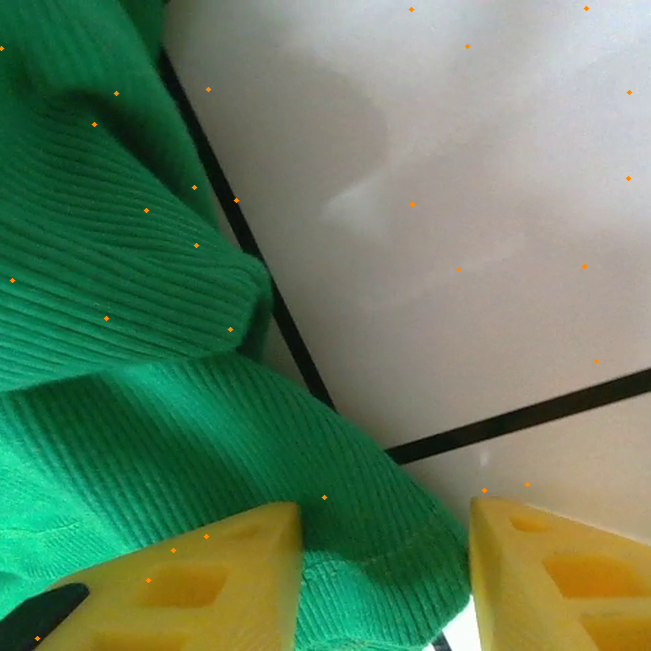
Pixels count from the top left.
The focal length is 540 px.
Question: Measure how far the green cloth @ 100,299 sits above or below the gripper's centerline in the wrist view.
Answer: 0.042 m up

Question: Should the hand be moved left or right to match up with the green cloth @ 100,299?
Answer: Left

